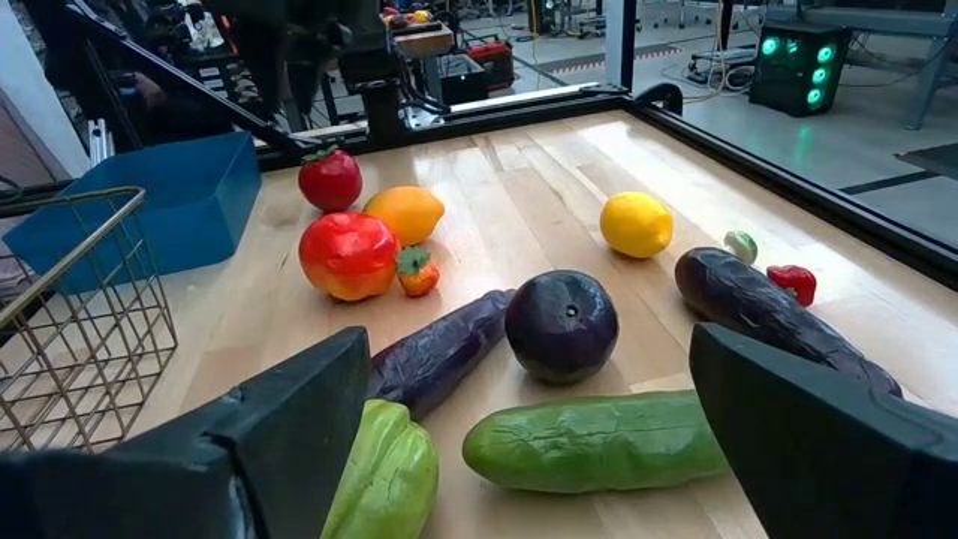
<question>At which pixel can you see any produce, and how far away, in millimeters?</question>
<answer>[523, 440], 224 millimeters</answer>
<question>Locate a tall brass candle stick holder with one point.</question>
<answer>I can't tell, because I don't see any tall brass candle stick holder.</answer>
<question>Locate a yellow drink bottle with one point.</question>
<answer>I don't see the yellow drink bottle anywhere in the frame.</answer>
